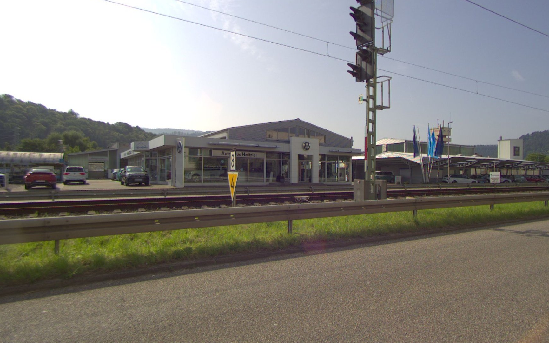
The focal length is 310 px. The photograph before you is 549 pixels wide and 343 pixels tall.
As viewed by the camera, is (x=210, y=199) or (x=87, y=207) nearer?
(x=87, y=207)

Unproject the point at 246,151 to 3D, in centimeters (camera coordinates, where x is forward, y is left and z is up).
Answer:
(2954, 263, 183)

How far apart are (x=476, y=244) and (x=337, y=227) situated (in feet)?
9.06

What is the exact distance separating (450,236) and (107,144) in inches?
2767

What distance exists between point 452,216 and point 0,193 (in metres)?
14.5

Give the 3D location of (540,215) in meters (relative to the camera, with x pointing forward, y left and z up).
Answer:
(10.49, -8.81, -1.40)

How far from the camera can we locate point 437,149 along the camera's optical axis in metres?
43.3

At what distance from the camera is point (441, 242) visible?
656 cm

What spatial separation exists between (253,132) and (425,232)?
24.1 m

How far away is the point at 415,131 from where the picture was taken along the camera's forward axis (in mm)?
44869

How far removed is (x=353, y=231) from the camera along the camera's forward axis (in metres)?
6.65

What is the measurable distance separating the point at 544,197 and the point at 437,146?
31.2 metres

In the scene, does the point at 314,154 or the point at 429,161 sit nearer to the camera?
the point at 314,154

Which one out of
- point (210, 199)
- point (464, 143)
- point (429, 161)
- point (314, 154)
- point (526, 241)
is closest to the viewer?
point (526, 241)

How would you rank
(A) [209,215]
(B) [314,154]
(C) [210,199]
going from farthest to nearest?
(B) [314,154], (C) [210,199], (A) [209,215]

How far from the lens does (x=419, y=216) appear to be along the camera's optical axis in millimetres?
8228

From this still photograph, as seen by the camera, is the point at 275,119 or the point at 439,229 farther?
the point at 275,119

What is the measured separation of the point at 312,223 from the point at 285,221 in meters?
0.98

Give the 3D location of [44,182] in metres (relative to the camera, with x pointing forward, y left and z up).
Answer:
(21.73, 16.17, -0.74)

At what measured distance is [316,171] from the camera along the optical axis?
32.9 m

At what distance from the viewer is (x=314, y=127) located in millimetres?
34467

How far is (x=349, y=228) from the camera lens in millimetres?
6776

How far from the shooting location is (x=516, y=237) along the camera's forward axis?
7.11 metres
